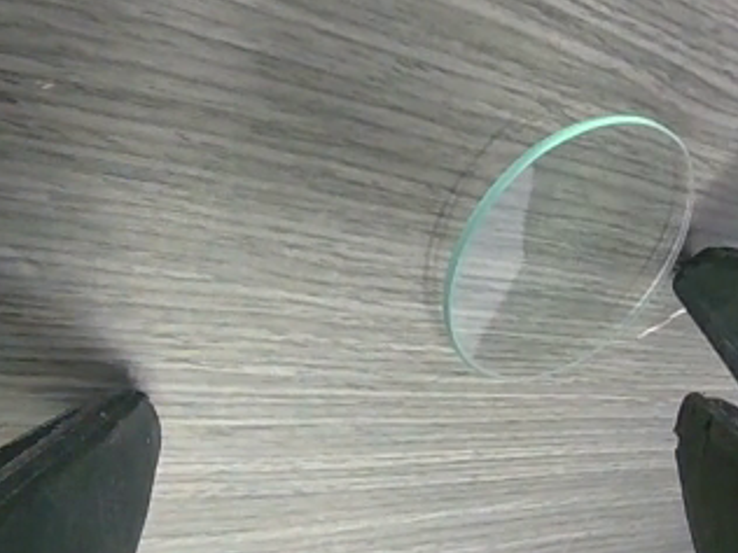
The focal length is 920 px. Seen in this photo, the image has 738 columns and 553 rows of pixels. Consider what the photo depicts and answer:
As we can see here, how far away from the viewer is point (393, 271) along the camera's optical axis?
167 millimetres

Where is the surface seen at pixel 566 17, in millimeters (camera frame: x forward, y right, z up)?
(156, 34, 44)

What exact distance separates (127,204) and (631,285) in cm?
11.7

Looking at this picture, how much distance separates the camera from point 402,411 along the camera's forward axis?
7.43 inches

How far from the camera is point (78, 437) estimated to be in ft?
0.398

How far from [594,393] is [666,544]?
0.319 ft

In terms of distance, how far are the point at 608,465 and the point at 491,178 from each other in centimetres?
11.0

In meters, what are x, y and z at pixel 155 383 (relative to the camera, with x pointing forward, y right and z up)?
(0.154, -0.035, -0.018)

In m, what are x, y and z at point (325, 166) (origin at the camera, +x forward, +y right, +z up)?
(0.148, -0.007, 0.017)

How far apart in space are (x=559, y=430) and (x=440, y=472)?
0.034 m

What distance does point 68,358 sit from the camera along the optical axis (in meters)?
0.144

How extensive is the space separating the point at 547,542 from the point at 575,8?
151 mm

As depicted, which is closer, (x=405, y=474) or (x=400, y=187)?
(x=400, y=187)

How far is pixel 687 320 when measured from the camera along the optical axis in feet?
0.736

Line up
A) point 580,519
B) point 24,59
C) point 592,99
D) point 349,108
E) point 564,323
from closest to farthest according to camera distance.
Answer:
point 24,59 → point 349,108 → point 592,99 → point 564,323 → point 580,519

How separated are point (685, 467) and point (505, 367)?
6.0 centimetres

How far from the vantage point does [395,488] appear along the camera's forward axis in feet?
0.660

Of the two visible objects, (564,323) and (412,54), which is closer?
(412,54)

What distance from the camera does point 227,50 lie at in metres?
0.130

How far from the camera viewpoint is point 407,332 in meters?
0.177

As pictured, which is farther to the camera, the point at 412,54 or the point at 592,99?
the point at 592,99

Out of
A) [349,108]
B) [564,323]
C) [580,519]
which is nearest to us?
[349,108]

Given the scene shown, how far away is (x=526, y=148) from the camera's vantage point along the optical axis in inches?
6.57
